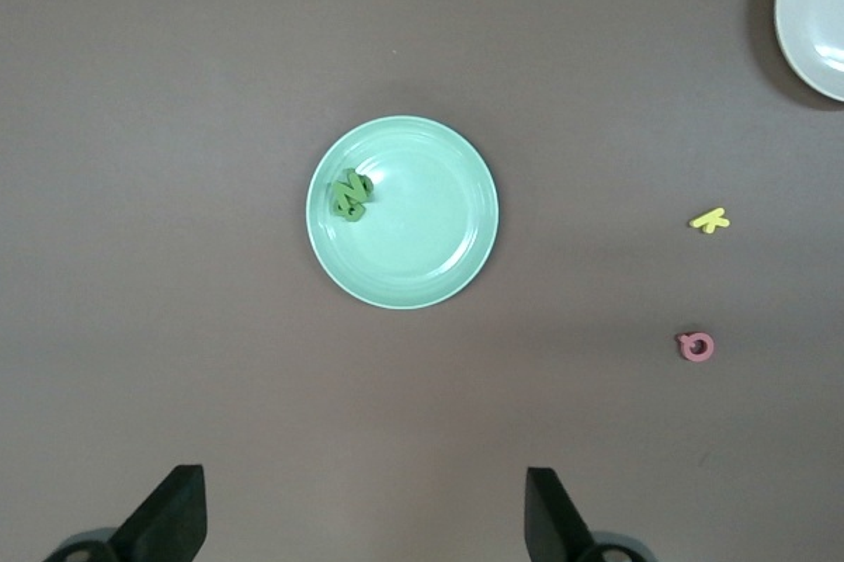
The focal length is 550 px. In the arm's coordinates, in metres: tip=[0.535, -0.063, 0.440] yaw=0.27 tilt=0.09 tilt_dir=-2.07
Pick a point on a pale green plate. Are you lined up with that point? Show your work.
Pale green plate: pixel (420, 240)
Going straight down, the gripper lands at: (413, 289)
Gap right in the picture: about 0.008 m
Gap up in the picture: about 0.052 m
Picture right, in the arm's axes = (cos(yaw), sin(yaw)) = (cos(0.27), sin(0.27)) = (0.964, 0.267)
Picture up, in the arm's axes = (-sin(yaw), cos(yaw)) = (-0.267, 0.964)
Move = gap right * picture right + gap up * picture up = 0.008 * (0.964, 0.267) + 0.052 * (-0.267, 0.964) = (-0.006, 0.052) m
New position = tip + move = (0.535, -0.063) + (-0.006, 0.052) = (0.529, -0.011) m
Length of the move = sqrt((-0.006)^2 + 0.052^2) = 0.052 m
Lined up (within 0.02 m)? 0.052 >= 0.02, so no
